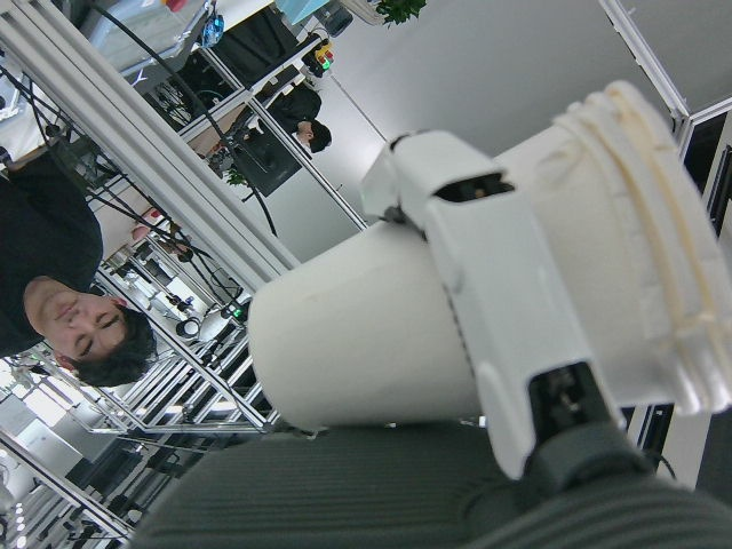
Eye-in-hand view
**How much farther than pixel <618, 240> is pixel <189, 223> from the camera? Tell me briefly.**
Along the optical axis, pixel <189, 223> is offset behind pixel <618, 240> by 439 millimeters.

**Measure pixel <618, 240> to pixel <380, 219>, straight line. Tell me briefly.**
A straight line from pixel <618, 240> to pixel <380, 219> would be 56 millimeters long.

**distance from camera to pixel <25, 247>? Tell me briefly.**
The camera is separated from pixel <25, 247> by 1208 millimeters.

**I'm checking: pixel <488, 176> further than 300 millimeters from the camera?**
nope

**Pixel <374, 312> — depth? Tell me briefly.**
The estimated depth of pixel <374, 312> from the camera is 121 millimeters.

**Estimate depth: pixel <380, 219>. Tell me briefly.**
From the lens, pixel <380, 219> is about 134 millimeters away.

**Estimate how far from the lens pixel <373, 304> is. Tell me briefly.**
Pixel <373, 304> lies at roughly 122 millimeters from the camera.

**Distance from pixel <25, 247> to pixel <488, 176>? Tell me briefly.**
A straight line from pixel <488, 176> to pixel <25, 247> would be 1366 millimeters long.

